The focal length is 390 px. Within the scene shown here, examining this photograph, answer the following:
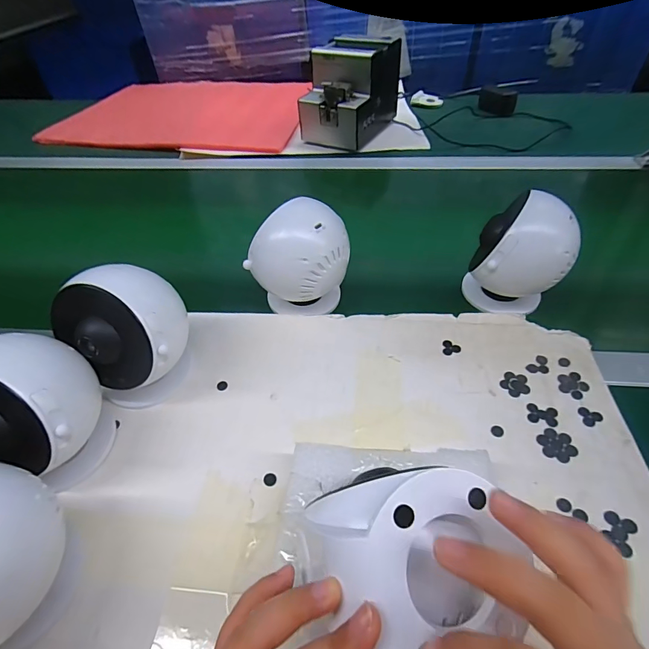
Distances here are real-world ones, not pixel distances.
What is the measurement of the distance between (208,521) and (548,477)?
0.270 meters

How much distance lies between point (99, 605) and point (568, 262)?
18.81 inches

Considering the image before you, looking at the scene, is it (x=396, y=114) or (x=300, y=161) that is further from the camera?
(x=396, y=114)

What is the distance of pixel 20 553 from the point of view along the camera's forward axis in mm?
225

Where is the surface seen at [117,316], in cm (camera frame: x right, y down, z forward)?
(-16.5, -0.6, 31.1)

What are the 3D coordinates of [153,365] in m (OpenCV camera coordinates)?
(-0.141, 0.034, 0.323)

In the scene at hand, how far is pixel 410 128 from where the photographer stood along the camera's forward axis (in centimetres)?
81.4

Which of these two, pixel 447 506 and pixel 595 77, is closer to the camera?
pixel 447 506

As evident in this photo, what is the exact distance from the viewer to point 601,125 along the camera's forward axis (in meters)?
0.891

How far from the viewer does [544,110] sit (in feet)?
3.101

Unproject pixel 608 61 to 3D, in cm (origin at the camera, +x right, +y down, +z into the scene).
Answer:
(71.5, -66.3, 98.6)

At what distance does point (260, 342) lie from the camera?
1.371ft

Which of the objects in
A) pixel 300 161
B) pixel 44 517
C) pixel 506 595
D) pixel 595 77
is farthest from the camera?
pixel 595 77

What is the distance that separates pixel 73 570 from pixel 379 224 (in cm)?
112.0

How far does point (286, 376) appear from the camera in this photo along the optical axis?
38.8cm

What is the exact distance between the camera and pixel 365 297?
131.6 cm

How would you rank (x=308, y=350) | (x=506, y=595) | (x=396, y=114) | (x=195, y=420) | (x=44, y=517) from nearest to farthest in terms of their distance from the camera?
(x=506, y=595) → (x=44, y=517) → (x=195, y=420) → (x=308, y=350) → (x=396, y=114)

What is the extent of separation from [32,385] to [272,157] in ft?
2.045

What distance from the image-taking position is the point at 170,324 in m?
0.336

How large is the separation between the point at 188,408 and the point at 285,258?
6.89 inches

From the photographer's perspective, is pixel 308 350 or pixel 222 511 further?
pixel 308 350

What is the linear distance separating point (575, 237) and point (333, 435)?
0.982ft

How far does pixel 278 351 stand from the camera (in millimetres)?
409
